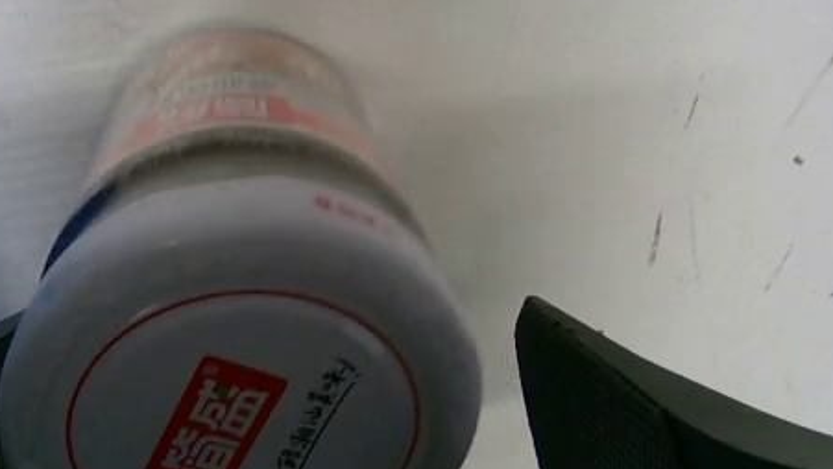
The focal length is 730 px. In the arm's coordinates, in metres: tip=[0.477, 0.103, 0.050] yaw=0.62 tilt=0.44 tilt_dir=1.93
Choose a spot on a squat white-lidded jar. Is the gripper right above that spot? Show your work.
Squat white-lidded jar: pixel (241, 384)
Where the gripper would land: (298, 311)
Error right in the picture ≈ -0.011 m
Error up in the picture ≈ 0.026 m, ignoring height (the point only appears below the landing spot because of the viewpoint)
Picture right, in the arm's axes = (cos(yaw), sin(yaw)) = (cos(0.62), sin(0.62)) = (0.814, 0.581)
Picture up, in the arm's axes = (-sin(yaw), cos(yaw)) = (-0.581, 0.814)
Move = error right × picture right + error up × picture up = -0.011 × (0.814, 0.581) + 0.026 × (-0.581, 0.814) = (-0.024, 0.015) m
Target = tip + move = (0.477, 0.103) + (-0.024, 0.015) = (0.453, 0.118) m
Distance to move = √((-0.024)² + 0.015²) = 0.028 m
Lined up (within 0.02 m)? 0.028 ≥ 0.02, so no
